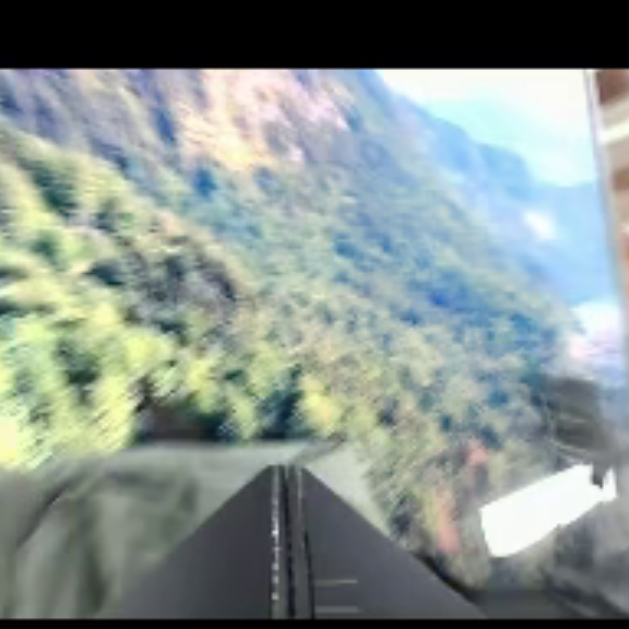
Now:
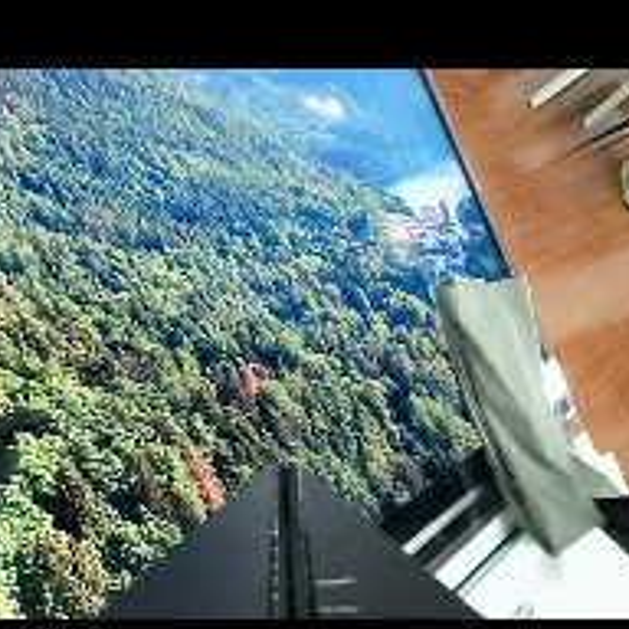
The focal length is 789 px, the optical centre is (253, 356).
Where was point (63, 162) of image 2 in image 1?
[363, 234]
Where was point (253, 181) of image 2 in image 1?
[483, 280]
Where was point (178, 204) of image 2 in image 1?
[432, 288]
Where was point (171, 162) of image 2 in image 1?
[431, 250]
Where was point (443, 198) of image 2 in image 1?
[610, 326]
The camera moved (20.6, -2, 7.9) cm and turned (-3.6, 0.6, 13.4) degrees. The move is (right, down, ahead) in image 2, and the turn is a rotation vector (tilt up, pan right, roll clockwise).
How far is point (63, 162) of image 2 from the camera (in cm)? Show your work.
In image 1: (363, 234)
Lens distortion: small
With the camera's turn undone = (363, 234) rotated by (3.6, -0.6, -13.4) degrees = (319, 162)
Shift in x = 319 − 63 = 256 px
Pixels from centre = 319 − 253 = 66 px
Depth = (focal length × move right − pixels from centre × move ahead) ÷ shift = (789 × 20.6 − 66 × 7.9) ÷ 256 = (16253.4 − 521.4) ÷ 256 = 15732 ÷ 256 = 61.5 cm
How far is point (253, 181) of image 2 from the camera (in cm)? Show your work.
In image 1: (483, 280)
Lens distortion: small
With the camera's turn undone = (483, 280) rotated by (3.6, -0.6, -13.4) degrees = (447, 179)
Shift in x = 447 − 253 = 194 px
Pixels from centre = 447 − 253 = 194 px
Depth = (focal length × move right − pixels from centre × move ahead) ÷ shift = (789 × 20.6 − 194 × 7.9) ÷ 194 = (16253.4 − 1532.6) ÷ 194 = 14720.8 ÷ 194 = 75.9 cm
